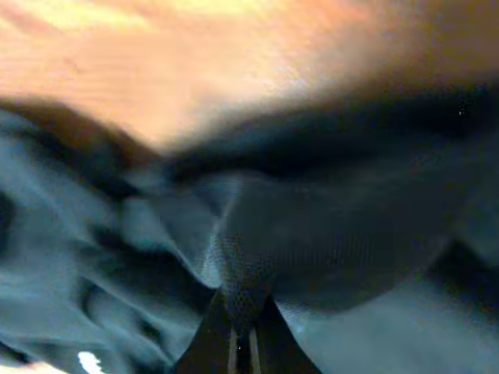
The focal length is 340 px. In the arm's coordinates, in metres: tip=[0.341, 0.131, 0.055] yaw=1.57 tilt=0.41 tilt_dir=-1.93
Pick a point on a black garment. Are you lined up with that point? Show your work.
Black garment: at (78, 254)
Spot straight below the gripper: (294, 226)
Error right in the image ~ -0.101 m
Error up in the image ~ -0.020 m
Image right, in the arm's axes = (cos(yaw), sin(yaw)) = (cos(1.57), sin(1.57)) = (0.001, 1.000)
Image up, in the arm's axes = (-sin(yaw), cos(yaw)) = (-1.000, 0.001)
Move = error right * image right + error up * image up = -0.101 * (0.001, 1.000) + (-0.020) * (-1.000, 0.001) = (0.020, -0.101) m
New position = tip + move = (0.341, 0.131) + (0.020, -0.101) = (0.361, 0.030) m
Distance to move = sqrt(0.020**2 + (-0.101)**2) = 0.103 m
Lined up (within 0.02 m)? 0.103 >= 0.02, so no
